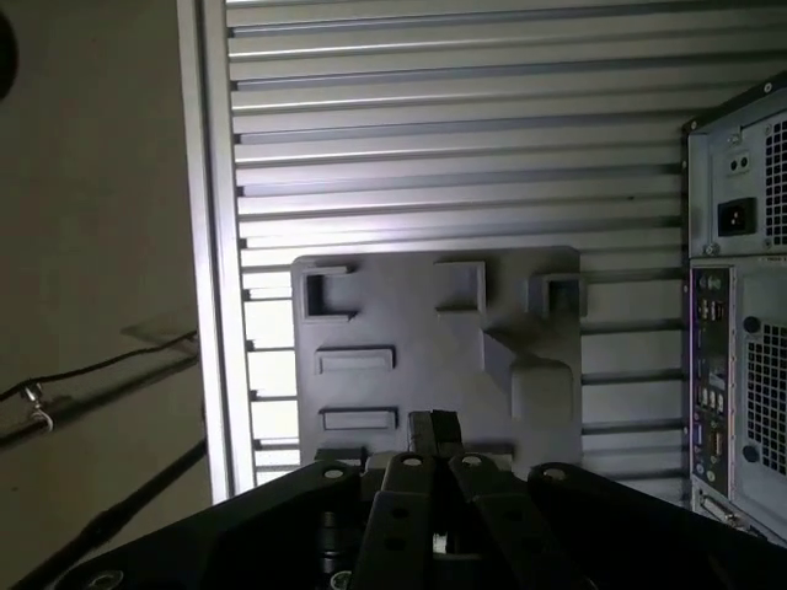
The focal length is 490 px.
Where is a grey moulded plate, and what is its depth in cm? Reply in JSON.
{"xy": [429, 331], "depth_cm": 36.7}
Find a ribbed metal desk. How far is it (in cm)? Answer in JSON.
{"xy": [429, 146], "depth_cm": 36.5}
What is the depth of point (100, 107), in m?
1.160
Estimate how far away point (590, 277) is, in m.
0.370
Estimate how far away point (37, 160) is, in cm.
117.8
